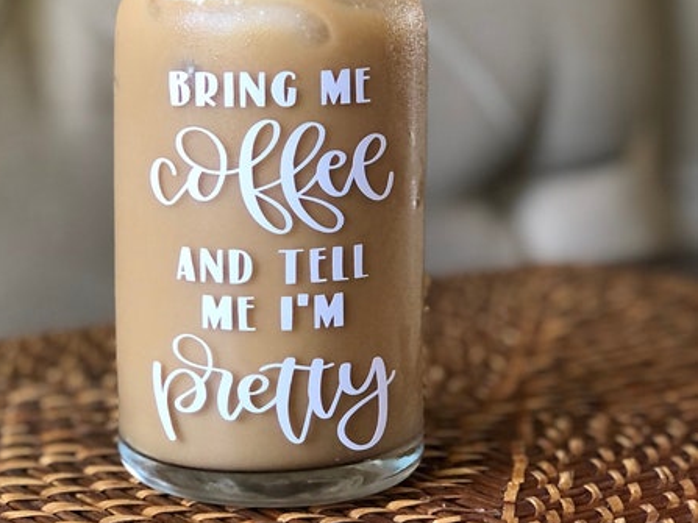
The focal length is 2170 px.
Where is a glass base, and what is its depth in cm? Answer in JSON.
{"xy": [275, 481], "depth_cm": 52.3}
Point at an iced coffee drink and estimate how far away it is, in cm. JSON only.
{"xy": [270, 206], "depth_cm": 52.0}
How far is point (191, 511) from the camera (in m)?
0.523
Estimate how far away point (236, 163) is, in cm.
51.9
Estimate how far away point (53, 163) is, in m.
0.795
